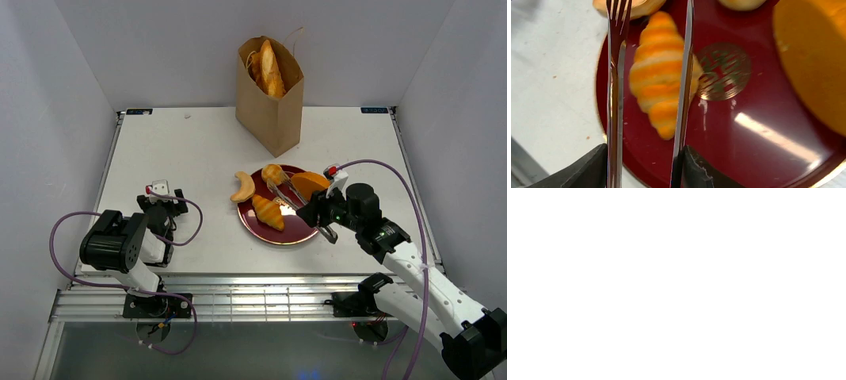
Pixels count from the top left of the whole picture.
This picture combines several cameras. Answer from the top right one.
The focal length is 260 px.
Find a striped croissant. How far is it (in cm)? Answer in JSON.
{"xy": [659, 82], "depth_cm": 27.0}
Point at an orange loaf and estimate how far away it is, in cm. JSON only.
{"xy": [824, 53], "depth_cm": 20.0}
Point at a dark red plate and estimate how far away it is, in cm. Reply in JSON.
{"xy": [761, 152], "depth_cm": 26.4}
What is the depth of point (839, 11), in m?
0.179
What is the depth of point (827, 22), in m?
0.187
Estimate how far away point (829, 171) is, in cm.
22.2
